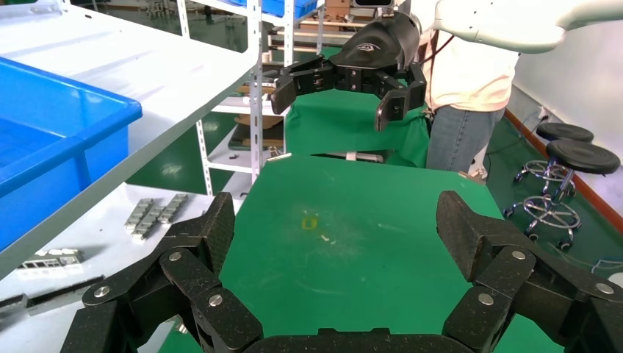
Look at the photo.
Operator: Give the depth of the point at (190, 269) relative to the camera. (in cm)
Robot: 10.1
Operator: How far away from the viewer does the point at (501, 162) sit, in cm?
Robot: 261.1
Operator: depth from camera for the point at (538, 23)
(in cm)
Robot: 50.4
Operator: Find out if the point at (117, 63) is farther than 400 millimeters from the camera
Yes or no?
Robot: yes
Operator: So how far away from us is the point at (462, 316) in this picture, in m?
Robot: 0.081
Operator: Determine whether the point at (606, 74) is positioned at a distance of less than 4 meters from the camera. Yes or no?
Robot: yes
